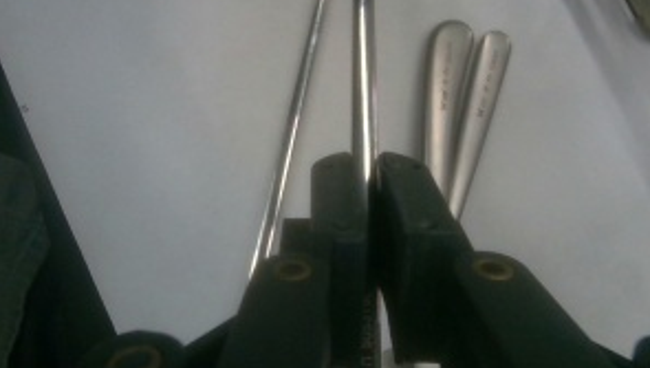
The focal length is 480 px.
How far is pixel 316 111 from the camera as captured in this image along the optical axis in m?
0.190

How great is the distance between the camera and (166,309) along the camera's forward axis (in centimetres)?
18.3

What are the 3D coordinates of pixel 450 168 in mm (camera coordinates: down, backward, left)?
(-6, -189, -49)

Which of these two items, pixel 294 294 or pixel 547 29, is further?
pixel 547 29

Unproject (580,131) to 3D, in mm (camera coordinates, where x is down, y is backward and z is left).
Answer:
(-22, -197, -106)

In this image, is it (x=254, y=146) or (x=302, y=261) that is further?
(x=254, y=146)

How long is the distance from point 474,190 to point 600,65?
0.077 m

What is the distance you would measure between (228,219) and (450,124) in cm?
9.5

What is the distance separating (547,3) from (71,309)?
0.256 metres

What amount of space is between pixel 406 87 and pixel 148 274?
0.408 ft

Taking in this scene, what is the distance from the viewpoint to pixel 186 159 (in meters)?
0.186

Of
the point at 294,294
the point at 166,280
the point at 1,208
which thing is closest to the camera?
the point at 294,294

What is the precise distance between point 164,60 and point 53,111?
46mm

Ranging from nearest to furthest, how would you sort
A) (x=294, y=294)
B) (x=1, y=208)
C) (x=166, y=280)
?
(x=294, y=294) → (x=166, y=280) → (x=1, y=208)

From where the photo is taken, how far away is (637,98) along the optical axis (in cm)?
20.0

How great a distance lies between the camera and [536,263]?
0.193 meters

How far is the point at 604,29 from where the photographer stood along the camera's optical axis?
200mm

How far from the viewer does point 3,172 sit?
0.234 m

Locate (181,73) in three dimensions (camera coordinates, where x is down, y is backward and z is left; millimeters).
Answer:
(-44, -187, 57)

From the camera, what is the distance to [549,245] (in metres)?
0.194

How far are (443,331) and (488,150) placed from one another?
13.5 centimetres

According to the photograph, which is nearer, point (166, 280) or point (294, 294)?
point (294, 294)

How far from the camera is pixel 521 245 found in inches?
7.61
